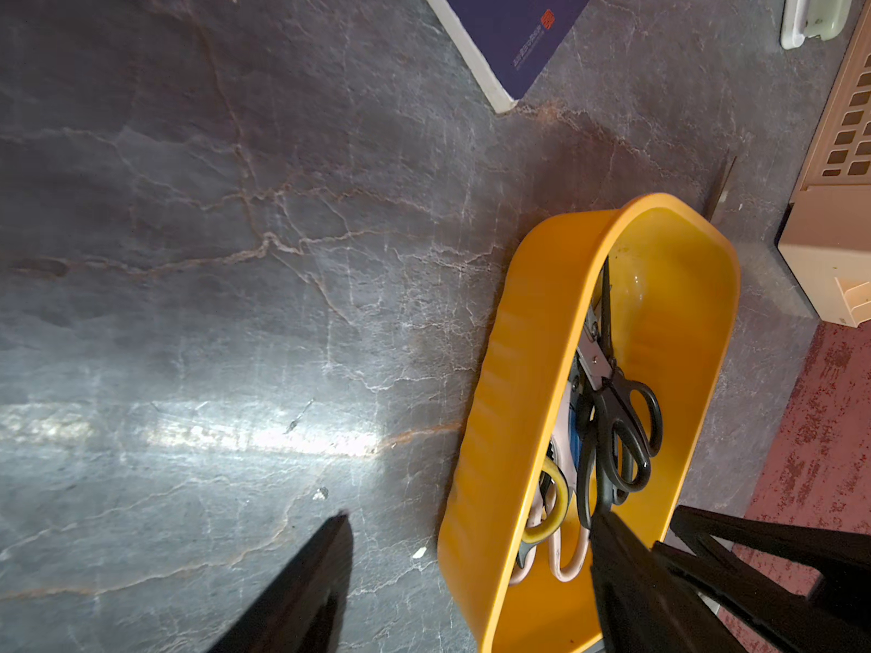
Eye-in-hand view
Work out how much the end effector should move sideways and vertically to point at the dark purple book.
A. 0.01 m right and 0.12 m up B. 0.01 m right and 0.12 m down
A.
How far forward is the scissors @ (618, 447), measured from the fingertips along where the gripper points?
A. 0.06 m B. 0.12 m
B.
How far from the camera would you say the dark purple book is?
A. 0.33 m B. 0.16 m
B.
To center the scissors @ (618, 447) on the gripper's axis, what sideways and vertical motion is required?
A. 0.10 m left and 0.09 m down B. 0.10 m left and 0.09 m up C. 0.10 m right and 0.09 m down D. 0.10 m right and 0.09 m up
C.
